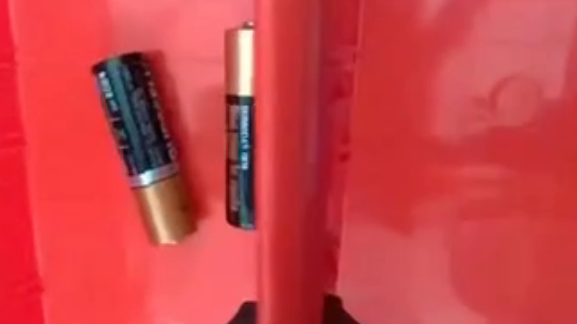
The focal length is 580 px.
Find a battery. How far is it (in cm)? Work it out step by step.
Pixel: (124, 76)
Edges: (117, 55), (176, 241)
Apparent size = sqrt((176 - 117)^2 + (241 - 55)^2) = 195 px
True size: about 5.1 cm
Distance from the camera = focal length * true size / apparent size = 580 * 5.1 / 195 = 15.2 cm
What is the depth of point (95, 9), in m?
0.153
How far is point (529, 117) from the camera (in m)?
0.139
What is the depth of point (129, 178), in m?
0.156
